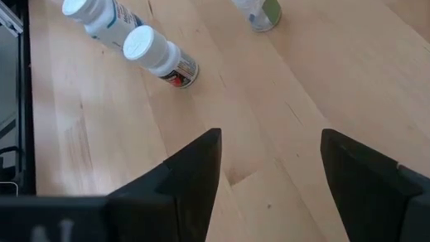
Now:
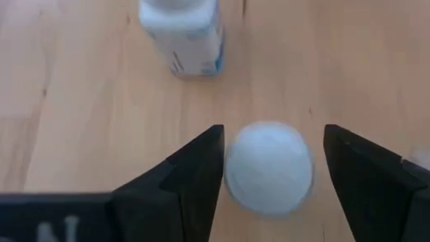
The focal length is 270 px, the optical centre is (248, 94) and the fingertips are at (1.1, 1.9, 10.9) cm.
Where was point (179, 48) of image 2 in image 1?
[111, 37]
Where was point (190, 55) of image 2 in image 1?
[119, 38]
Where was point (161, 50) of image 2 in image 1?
[104, 44]
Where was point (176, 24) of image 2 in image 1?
[98, 25]
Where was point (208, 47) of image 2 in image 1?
[123, 27]
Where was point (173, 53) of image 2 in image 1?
[113, 43]
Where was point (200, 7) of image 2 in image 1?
[102, 13]
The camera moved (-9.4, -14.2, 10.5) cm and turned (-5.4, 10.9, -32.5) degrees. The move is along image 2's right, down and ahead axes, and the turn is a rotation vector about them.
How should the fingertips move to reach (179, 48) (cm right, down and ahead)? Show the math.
In image 1: (111, 37)
Lens distortion: small
Corrected for the turn = (111, 37) rotated by (5.4, -10.9, 32.5) degrees = (105, -88)
Parallax in y = -88 - 48 = -136 px
Pixels from centre = -88 - 94 = -182 px
Depth = (focal length * move down - pixels from centre * move ahead) / parallax = (270 * (-14.2) - (-182) * 10.5) / (-136) = (-3834 - (-1911)) / (-136) = -1923 / (-136) = 14.1 cm
Right of the camera = (x - centre x) * depth / focal length = (179 - 248) * 14.1 / 270 = -3.6 cm
Down from the camera = (y - centre y) * depth / focal length = (48 - 94) * 14.1 / 270 = -2.4 cm
Offset = (right, down, depth) - fingertips = (-3.6, -2.4, 14.1) - (1.1, 1.9, 10.9) = (-4.7, -4.3, 3.2) cm
Between the fingers? no
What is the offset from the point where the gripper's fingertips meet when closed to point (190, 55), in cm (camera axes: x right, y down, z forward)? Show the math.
In image 1: (119, 38)
Lens distortion: small
Corrected for the turn = (119, 38) rotated by (5.4, -10.9, 32.5) degrees = (113, -81)
Parallax in y = -81 - 55 = -136 px
Pixels from centre = -81 - 94 = -175 px
Depth = (focal length * move down - pixels from centre * move ahead) / parallax = (270 * (-14.2) - (-175) * 10.5) / (-136) = (-3834 - (-1837.5)) / (-136) = -1996.5 / (-136) = 14.7 cm
Right of the camera = (x - centre x) * depth / focal length = (190 - 248) * 14.7 / 270 = -3.2 cm
Down from the camera = (y - centre y) * depth / focal length = (55 - 94) * 14.7 / 270 = -2.1 cm
Offset = (right, down, depth) - fingertips = (-3.2, -2.1, 14.7) - (1.1, 1.9, 10.9) = (-4.3, -4.0, 3.8) cm
Between the fingers? no
